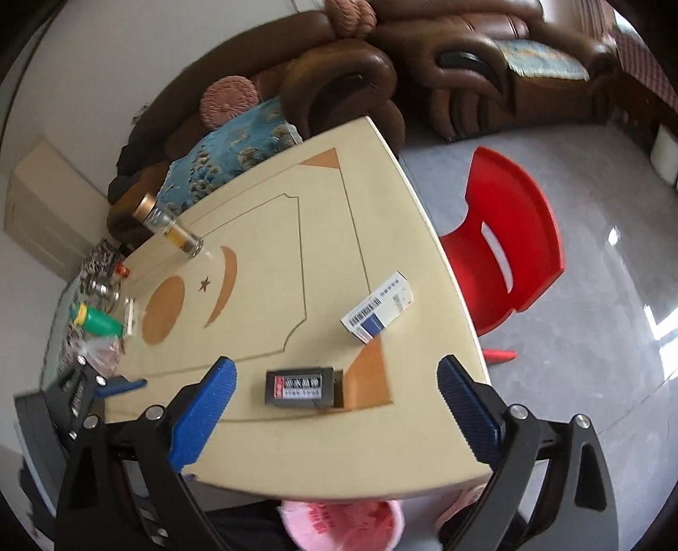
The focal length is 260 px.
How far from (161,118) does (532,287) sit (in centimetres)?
212.1

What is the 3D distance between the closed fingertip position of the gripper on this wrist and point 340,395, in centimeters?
20.4

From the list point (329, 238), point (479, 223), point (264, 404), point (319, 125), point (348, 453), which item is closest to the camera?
point (348, 453)

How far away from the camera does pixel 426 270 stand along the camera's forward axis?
34.6 cm

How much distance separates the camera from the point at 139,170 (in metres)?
1.250

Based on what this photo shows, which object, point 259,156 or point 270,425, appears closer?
point 270,425

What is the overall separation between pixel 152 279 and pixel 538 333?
1.201 m

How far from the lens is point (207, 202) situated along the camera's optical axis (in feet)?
2.376

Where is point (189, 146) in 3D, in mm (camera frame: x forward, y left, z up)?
(1349, 977, 929)

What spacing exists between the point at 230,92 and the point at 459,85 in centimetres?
119.6

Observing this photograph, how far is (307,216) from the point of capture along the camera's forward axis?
49.1 centimetres

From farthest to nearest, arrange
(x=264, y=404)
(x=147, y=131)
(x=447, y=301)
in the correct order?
1. (x=147, y=131)
2. (x=264, y=404)
3. (x=447, y=301)

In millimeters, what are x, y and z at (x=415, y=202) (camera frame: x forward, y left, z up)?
(407, -133, 140)

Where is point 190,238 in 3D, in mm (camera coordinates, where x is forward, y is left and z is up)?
(579, 370, 120)

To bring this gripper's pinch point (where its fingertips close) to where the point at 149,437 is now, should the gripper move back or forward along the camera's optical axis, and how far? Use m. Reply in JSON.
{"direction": "back", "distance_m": 0.077}

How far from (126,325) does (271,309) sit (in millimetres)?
578

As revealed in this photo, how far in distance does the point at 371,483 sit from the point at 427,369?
0.518 ft

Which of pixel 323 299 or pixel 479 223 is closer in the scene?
pixel 323 299

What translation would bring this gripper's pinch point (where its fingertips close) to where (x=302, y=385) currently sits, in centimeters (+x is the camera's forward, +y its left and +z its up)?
(18.0, 4.3, -8.8)

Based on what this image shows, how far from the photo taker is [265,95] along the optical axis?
1.151 meters

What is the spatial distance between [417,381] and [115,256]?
2.347 metres

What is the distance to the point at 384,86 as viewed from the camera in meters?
0.798

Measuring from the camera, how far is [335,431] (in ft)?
0.957

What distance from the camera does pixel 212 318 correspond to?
0.470 meters

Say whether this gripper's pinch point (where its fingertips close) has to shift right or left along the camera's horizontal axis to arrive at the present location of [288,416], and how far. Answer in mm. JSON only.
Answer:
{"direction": "left", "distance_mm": 66}

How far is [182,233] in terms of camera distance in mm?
557
